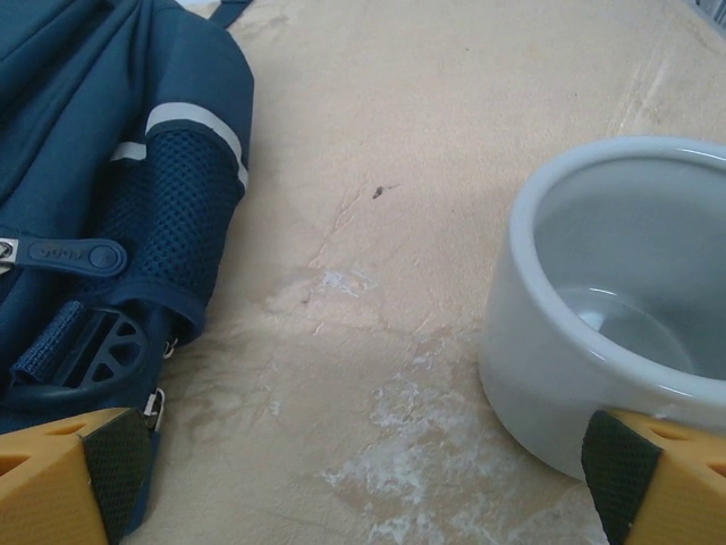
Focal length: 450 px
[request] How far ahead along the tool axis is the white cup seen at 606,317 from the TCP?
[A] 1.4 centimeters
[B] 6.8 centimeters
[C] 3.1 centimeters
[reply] [B]
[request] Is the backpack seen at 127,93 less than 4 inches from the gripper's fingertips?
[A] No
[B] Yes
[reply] [A]
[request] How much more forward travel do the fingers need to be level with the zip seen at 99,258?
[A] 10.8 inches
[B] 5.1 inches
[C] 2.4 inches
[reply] [C]
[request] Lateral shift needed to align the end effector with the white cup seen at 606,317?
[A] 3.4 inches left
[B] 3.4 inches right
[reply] [B]
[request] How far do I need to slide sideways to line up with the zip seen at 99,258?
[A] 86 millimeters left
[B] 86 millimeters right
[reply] [A]
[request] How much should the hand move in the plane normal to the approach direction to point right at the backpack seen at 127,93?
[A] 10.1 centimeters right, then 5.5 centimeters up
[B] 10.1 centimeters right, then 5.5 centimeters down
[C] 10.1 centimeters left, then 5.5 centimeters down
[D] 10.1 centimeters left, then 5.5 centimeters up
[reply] [D]
